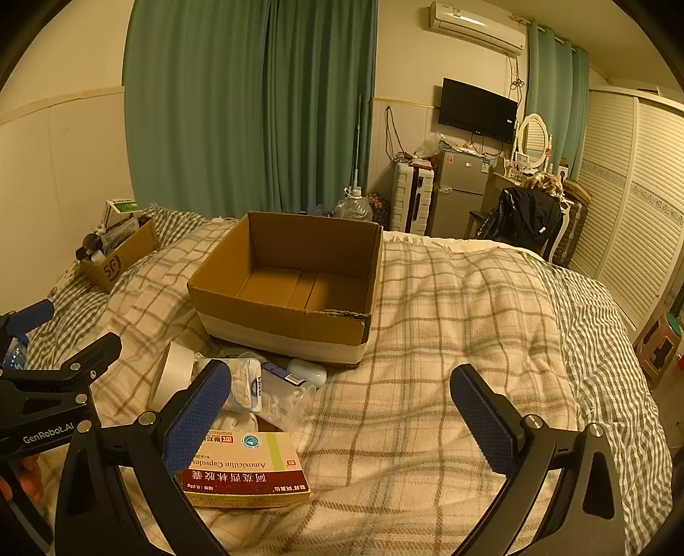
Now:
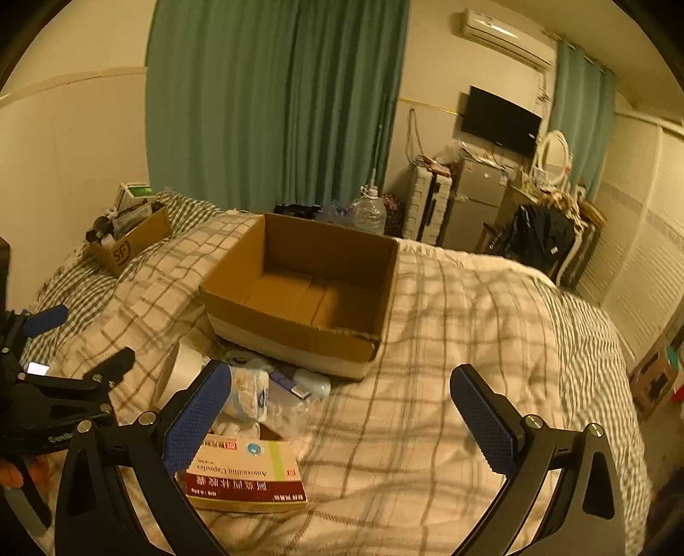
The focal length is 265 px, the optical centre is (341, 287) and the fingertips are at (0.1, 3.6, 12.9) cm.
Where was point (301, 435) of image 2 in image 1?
[300, 426]
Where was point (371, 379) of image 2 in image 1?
[367, 364]
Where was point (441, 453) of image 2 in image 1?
[447, 430]
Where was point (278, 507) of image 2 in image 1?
[280, 500]
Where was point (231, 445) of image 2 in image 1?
[227, 438]
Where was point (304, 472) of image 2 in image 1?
[306, 463]
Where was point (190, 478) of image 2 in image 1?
[185, 473]
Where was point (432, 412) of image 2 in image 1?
[433, 391]
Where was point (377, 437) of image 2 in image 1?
[379, 421]
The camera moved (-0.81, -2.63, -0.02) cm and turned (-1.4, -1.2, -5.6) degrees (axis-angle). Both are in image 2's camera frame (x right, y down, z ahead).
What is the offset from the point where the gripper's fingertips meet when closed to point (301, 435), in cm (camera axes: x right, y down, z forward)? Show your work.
Match in image 1: (300, 426)
Lens distortion: too large to triangulate
Estimated depth ≈ 26.5 cm
Right of the camera ≈ -4.6 cm
Down from the camera ≈ 16.8 cm
Offset = (right, down, depth) − fingertips = (-4.6, 16.8, 26.5) − (0.1, 3.6, 12.9) = (-4.7, 13.2, 13.6) cm
If I closed now, would that point be between the fingertips? no
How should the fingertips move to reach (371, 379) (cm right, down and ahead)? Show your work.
Match in image 1: (367, 364)
Lens distortion: too large to triangulate
Estimated depth ≈ 33.5 cm
Right of the camera ≈ 3.9 cm
Down from the camera ≈ 12.2 cm
Offset = (right, down, depth) − fingertips = (3.9, 12.2, 33.5) − (0.1, 3.6, 12.9) = (3.8, 8.6, 20.6) cm
If I closed now, would that point be between the fingertips? no
